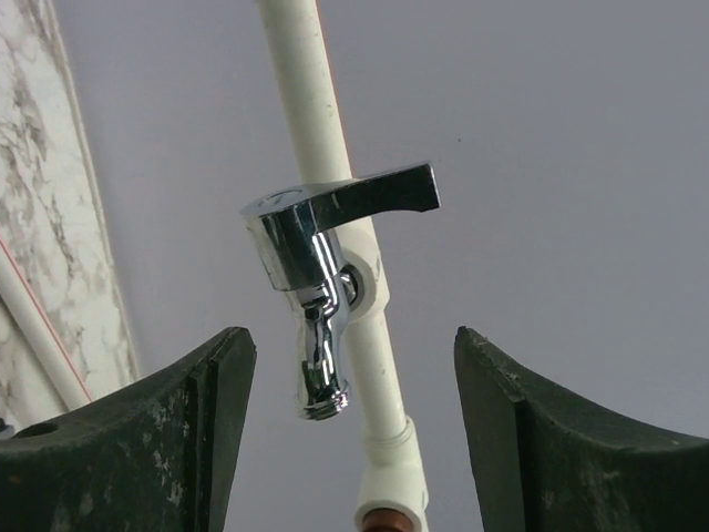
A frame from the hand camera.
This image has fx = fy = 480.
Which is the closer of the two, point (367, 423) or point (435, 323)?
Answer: Point (367, 423)
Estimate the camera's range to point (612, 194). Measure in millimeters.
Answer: Approximately 570 millimeters
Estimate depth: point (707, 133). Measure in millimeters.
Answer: Approximately 542 millimeters
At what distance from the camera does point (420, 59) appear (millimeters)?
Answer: Approximately 588 millimeters
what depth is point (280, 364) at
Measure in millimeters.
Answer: Approximately 668 millimeters
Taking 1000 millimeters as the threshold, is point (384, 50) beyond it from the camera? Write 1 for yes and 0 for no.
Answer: 0
